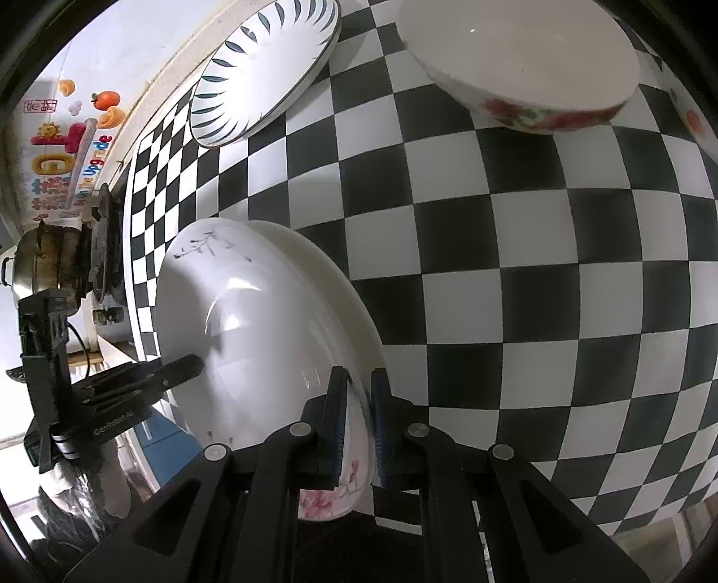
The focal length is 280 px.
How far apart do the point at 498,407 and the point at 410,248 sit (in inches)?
4.03

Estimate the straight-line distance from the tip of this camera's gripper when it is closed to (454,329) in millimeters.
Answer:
57

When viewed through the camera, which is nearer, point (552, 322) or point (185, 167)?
point (552, 322)

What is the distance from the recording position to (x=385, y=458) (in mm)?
67

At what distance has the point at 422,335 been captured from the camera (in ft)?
0.49

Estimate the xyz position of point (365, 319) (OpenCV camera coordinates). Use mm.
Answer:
(4, 6, 124)

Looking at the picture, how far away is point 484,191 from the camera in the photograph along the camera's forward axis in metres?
0.12

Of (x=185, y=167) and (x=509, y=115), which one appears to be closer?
(x=509, y=115)

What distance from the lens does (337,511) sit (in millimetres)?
133

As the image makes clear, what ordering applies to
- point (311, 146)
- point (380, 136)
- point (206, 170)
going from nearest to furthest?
point (380, 136) < point (311, 146) < point (206, 170)

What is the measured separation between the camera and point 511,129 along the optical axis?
0.357 feet

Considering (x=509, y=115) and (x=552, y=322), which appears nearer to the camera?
(x=509, y=115)

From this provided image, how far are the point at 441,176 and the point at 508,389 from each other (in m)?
0.12

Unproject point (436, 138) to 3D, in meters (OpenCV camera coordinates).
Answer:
(0.044, -0.093, 0.129)

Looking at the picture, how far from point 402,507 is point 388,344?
136 millimetres

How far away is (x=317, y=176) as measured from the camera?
16.8cm

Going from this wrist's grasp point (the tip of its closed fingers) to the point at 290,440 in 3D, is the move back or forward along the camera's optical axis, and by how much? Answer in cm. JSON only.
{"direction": "back", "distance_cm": 6.0}

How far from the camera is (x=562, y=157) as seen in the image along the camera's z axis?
9.9 cm

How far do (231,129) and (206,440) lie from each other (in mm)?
285

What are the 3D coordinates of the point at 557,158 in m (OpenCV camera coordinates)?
(0.104, -0.076, 0.100)

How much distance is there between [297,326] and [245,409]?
97mm

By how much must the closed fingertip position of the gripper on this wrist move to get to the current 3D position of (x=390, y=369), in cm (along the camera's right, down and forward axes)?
(1.9, 0.2, 3.2)

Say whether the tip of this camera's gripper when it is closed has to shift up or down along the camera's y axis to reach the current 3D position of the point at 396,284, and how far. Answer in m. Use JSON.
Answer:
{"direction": "up", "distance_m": 0.048}

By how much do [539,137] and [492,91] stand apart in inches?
2.56

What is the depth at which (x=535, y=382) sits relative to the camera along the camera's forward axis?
0.12 m

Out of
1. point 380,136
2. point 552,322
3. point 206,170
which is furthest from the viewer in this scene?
point 206,170

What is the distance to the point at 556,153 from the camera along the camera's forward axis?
0.10 metres
